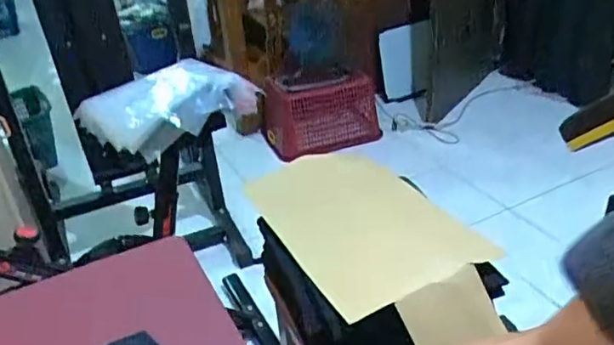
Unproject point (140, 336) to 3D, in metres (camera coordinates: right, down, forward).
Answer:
(-0.169, 0.167, 0.578)

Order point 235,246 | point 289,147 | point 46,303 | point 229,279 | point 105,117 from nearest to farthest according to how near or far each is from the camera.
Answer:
point 46,303 → point 105,117 → point 229,279 → point 235,246 → point 289,147

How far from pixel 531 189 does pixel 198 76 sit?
1775mm

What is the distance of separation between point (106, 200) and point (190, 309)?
4.724 feet

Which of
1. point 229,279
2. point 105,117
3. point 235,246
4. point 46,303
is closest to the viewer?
point 46,303

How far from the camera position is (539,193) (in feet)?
8.199

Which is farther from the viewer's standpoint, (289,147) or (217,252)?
(289,147)

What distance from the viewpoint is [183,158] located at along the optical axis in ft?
7.074

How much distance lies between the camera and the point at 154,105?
1300mm

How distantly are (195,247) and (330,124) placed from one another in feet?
3.433

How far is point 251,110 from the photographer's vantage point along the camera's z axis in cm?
137.6

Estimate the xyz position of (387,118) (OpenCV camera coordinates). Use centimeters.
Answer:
(39.5, -26.5, 279.1)

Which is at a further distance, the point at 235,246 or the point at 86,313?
the point at 235,246

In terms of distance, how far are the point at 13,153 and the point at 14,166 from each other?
4.9 centimetres

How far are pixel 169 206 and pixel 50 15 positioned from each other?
0.846m

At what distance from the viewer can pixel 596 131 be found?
799 millimetres

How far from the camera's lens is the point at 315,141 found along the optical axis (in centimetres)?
292.5

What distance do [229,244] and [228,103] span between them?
2.964 feet

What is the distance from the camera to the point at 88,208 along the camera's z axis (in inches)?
86.14

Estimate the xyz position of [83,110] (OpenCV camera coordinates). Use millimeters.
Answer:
(-509, -141, 1294)

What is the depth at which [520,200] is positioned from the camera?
2481 mm

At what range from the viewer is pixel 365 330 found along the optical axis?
2.513 feet

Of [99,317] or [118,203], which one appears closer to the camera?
[99,317]
